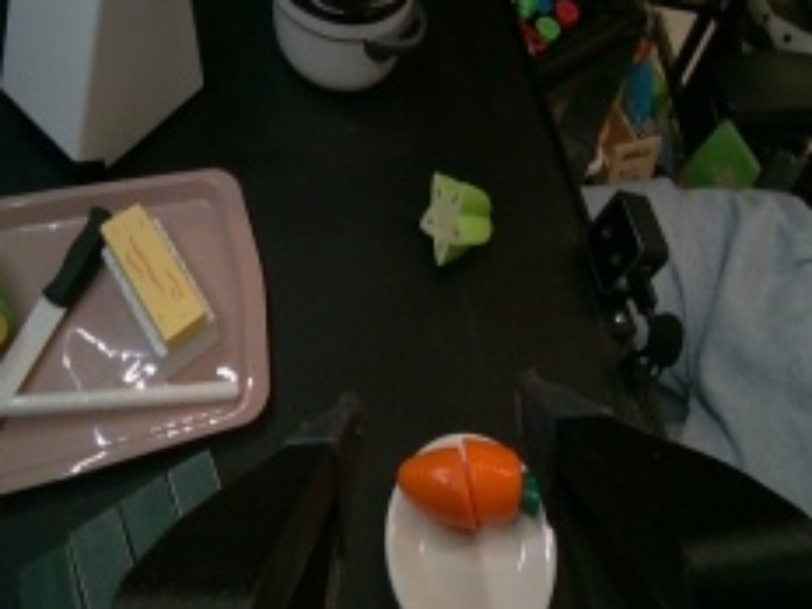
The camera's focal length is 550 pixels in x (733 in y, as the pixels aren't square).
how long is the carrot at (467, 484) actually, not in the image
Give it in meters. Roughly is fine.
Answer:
My estimate is 0.06 m.
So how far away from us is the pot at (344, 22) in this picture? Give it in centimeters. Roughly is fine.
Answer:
About 33 cm from the camera.
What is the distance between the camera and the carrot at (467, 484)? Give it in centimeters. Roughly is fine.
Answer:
About 25 cm from the camera.
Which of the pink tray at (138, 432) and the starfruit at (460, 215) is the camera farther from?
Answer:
I think the starfruit.
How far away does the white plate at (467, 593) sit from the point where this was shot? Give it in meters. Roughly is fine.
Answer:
Maybe 0.25 m.
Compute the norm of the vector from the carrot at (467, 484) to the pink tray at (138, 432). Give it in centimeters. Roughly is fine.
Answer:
Roughly 15 cm.
